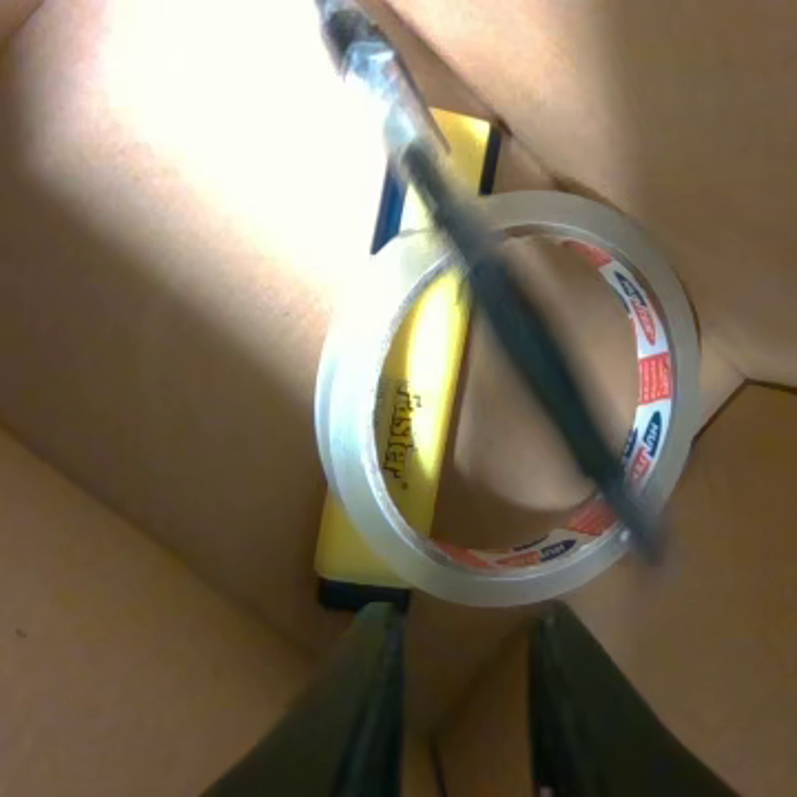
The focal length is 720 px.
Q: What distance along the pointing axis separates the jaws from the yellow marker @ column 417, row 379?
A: 3.0 inches
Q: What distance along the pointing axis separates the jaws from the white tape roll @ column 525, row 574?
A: 2.5 inches
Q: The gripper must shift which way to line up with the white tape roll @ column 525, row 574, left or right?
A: right
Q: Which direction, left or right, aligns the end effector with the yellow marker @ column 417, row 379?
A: left
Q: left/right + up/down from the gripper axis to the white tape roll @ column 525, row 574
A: 0.6 inches right, 1.5 inches down
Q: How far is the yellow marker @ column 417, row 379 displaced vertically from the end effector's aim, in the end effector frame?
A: 0.3 inches up
